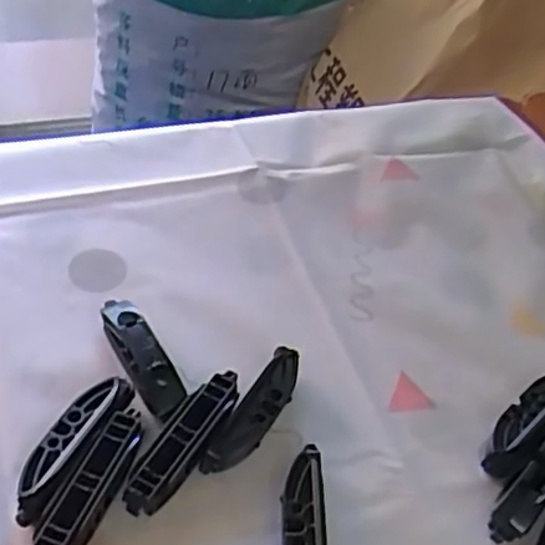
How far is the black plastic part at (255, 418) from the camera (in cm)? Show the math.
Endpoints: (297, 351), (205, 474)
True size ≈ 7.4 cm
Apparent size = √((297 − 205)² + (474 − 351)²) = 154 px
Focal length ≈ 770 px
Depth = focal length × true size / apparent size = 770 × 7.4 / 154 = 37.0 cm
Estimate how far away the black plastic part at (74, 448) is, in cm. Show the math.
Endpoints: (128, 382), (16, 520)
True size ≈ 8.1 cm
Apparent size = √((128 − 16)² + (520 − 382)²) = 178 px
Depth = focal length × true size / apparent size = 770 × 8.1 / 178 = 35.0 cm
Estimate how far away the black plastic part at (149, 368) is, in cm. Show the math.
Endpoints: (108, 300), (175, 410)
True size ≈ 6.5 cm
Apparent size = √((175 − 108)² + (410 − 300)²) = 129 px
Depth = focal length × true size / apparent size = 770 × 6.5 / 129 = 38.8 cm
